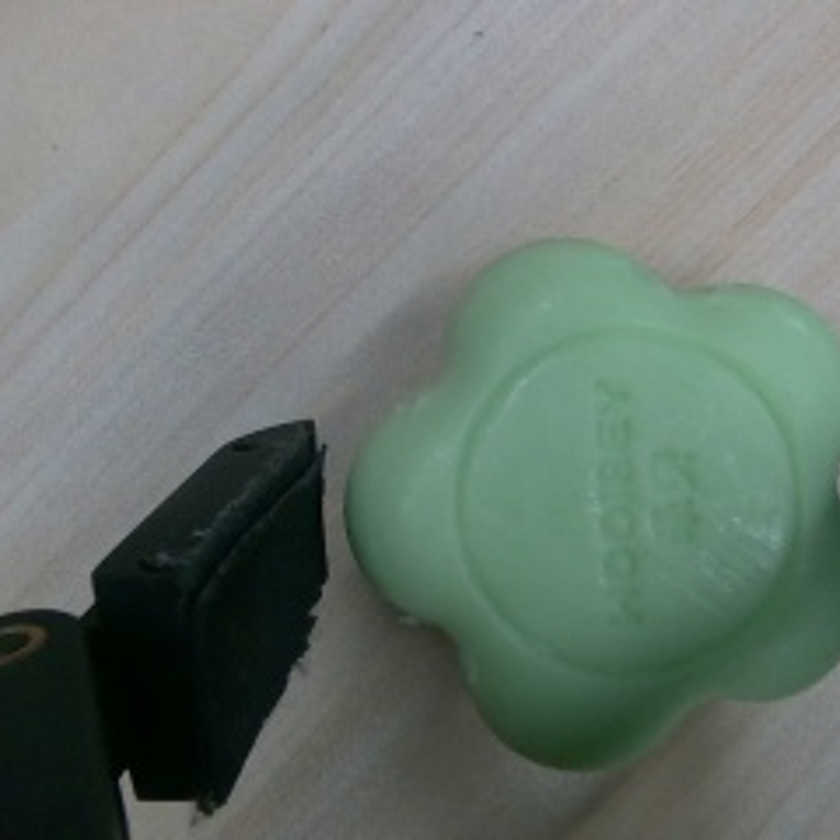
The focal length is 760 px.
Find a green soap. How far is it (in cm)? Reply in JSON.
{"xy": [603, 523], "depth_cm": 8.4}
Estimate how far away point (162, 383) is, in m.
0.119
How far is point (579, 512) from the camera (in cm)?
8.4
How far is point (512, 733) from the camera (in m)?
0.087
